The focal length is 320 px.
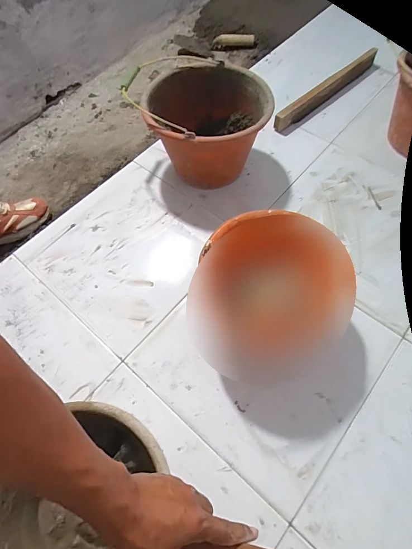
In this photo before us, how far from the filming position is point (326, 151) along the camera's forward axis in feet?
2.990

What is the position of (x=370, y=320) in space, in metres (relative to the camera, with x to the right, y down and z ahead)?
(0.335, 0.094, 0.660)

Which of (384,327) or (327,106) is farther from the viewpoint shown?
(327,106)

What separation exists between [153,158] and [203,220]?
0.833 feet

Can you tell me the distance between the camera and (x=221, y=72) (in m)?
0.781

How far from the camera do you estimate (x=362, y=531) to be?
1.676 feet

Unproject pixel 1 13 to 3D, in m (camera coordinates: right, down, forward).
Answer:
(-0.561, -0.717, 0.887)

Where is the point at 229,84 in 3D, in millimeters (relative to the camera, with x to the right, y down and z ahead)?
(59, -469, 799)

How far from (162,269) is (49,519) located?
1.575 ft

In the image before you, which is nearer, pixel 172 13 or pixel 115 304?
pixel 115 304

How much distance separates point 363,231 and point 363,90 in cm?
58.5

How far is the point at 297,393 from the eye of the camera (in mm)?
608

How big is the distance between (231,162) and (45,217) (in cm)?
52.1

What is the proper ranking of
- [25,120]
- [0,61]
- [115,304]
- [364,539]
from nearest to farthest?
[364,539] → [115,304] → [0,61] → [25,120]

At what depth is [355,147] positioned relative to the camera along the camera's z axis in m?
0.921

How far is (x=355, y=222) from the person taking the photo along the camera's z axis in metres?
0.798

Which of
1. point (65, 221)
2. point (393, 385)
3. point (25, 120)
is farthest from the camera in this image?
point (25, 120)

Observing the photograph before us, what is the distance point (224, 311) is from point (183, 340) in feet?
0.337

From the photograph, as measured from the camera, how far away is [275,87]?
122.1cm

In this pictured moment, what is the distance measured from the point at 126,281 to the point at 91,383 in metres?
0.228

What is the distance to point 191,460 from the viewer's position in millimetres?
566

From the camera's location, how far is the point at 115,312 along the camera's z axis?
28.02 inches

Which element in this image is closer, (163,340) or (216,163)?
(163,340)
